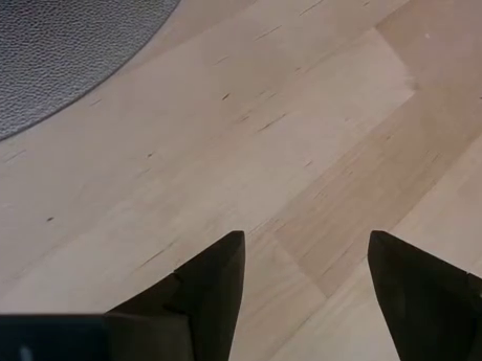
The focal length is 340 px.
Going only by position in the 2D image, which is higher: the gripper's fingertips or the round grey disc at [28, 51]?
The round grey disc at [28, 51] is higher in the 2D image.
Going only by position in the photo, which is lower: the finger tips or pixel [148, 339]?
In the photo, pixel [148, 339] appears lower than the finger tips.
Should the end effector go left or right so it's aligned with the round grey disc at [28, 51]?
Confirmed: left.
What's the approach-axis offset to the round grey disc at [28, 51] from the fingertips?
I'd say 2.4 in.
